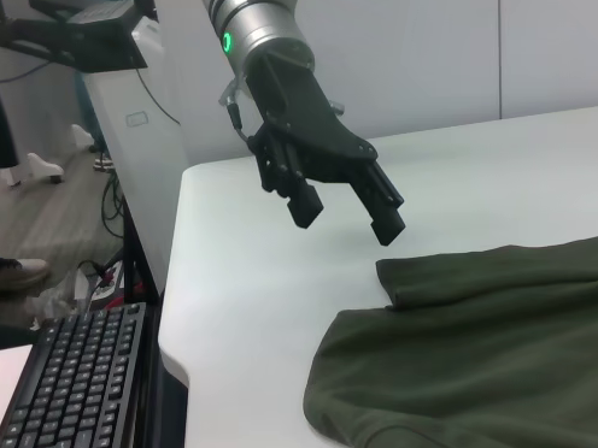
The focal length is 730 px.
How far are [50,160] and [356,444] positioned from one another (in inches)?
125.26

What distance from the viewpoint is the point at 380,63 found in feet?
2.799

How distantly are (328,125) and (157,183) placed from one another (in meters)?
1.287

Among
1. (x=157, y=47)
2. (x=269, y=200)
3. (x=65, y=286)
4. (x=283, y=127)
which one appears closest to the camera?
(x=283, y=127)

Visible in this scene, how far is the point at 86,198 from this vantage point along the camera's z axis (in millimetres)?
3031

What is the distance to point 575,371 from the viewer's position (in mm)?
431

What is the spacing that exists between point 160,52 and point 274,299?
1.183m

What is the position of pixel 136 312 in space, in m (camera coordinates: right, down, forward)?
(-0.206, 0.113, 0.946)

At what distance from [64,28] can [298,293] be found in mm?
1293

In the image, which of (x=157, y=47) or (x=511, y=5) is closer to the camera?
(x=511, y=5)

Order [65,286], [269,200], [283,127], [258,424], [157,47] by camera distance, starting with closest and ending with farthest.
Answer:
1. [258,424]
2. [283,127]
3. [269,200]
4. [157,47]
5. [65,286]

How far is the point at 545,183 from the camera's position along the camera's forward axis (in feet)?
2.280

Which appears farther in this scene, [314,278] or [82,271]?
[82,271]

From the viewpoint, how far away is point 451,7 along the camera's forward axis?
826 millimetres

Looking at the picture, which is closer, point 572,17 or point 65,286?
point 572,17

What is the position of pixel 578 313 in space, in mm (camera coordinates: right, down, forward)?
(186, 60, 486)

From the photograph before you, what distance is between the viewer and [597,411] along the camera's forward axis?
0.399 m

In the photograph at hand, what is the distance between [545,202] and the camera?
65.5 centimetres

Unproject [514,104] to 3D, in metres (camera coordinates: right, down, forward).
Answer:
(0.265, -0.148, 0.890)

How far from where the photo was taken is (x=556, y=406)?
40.5cm

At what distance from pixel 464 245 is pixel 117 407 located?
395 millimetres

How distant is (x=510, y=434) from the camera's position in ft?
1.237

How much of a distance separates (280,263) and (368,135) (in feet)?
1.086
